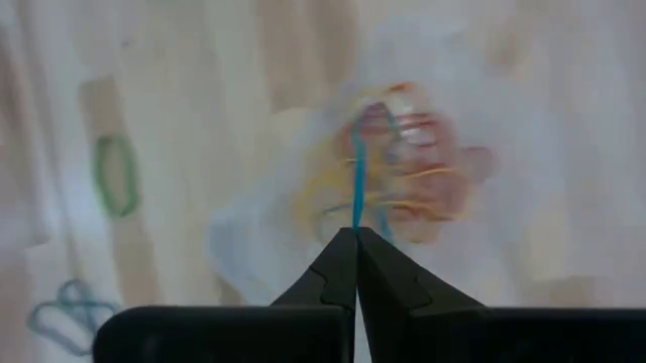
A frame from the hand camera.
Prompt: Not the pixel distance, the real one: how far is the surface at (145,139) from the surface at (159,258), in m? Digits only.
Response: 0.111

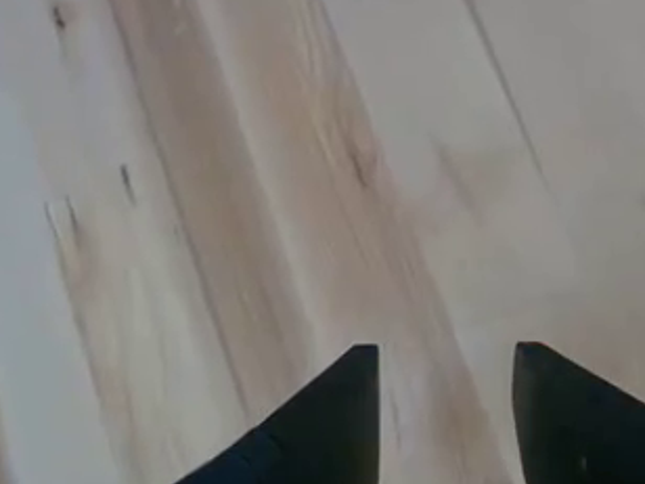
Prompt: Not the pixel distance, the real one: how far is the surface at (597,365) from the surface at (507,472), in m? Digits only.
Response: 0.042

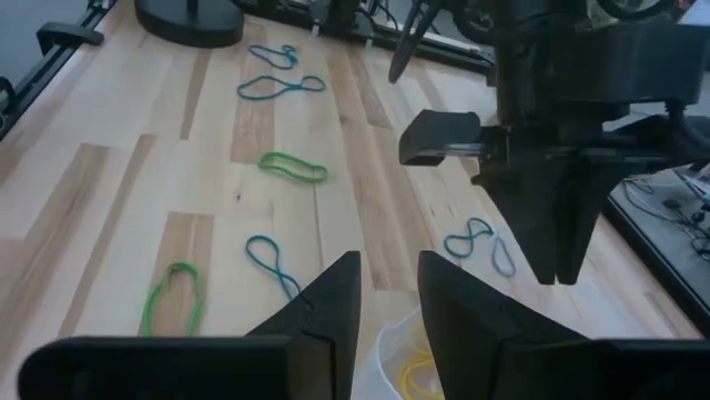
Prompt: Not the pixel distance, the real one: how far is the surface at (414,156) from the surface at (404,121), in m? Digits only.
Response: 0.363

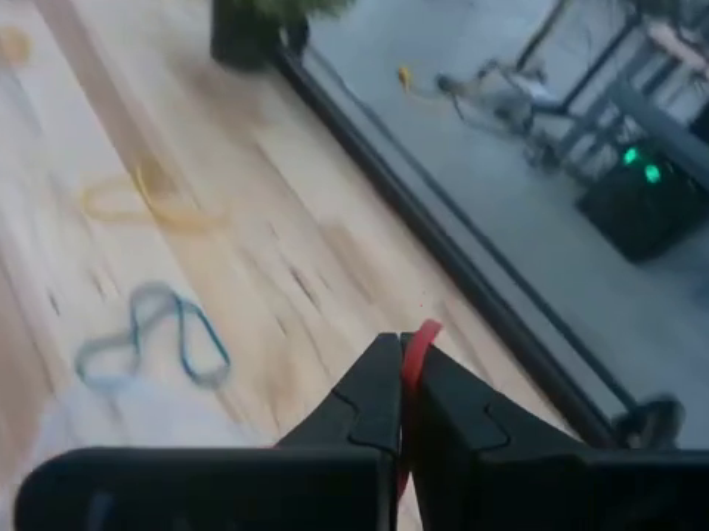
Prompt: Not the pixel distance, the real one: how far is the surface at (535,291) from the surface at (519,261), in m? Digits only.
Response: 0.162

